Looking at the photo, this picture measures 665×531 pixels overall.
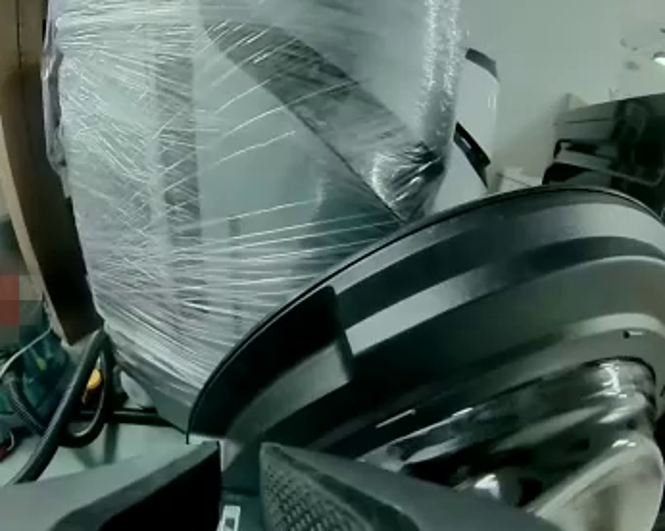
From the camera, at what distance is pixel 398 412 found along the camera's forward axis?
0.132 m

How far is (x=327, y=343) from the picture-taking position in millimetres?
135

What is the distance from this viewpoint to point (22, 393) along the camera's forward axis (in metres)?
0.319

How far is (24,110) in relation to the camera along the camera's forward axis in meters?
0.457

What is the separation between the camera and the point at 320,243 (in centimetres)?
34.1

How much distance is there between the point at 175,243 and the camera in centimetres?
36.0

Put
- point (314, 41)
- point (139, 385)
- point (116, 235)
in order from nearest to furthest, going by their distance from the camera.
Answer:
point (314, 41) < point (116, 235) < point (139, 385)

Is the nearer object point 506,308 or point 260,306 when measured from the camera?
point 506,308

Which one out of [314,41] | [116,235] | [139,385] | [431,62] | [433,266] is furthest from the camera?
[139,385]

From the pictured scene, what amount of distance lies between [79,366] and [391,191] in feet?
2.038

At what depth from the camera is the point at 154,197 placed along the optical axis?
0.341m

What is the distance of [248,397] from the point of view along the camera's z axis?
14.1 centimetres

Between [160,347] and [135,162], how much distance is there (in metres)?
0.336

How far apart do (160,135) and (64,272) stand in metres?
0.765

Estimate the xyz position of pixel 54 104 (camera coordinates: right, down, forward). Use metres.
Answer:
(-0.545, -0.373, 0.397)

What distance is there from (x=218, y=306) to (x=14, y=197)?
2.505ft

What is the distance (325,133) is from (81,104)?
38.7 cm

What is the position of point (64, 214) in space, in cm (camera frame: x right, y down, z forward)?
(-80.6, -19.1, 64.9)

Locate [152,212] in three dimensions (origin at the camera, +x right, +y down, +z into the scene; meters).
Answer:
(-0.244, -0.081, 0.351)

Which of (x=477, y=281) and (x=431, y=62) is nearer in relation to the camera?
(x=477, y=281)

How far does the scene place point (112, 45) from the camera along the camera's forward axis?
10.55 inches

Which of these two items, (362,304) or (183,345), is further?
(183,345)

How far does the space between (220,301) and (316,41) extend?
337mm
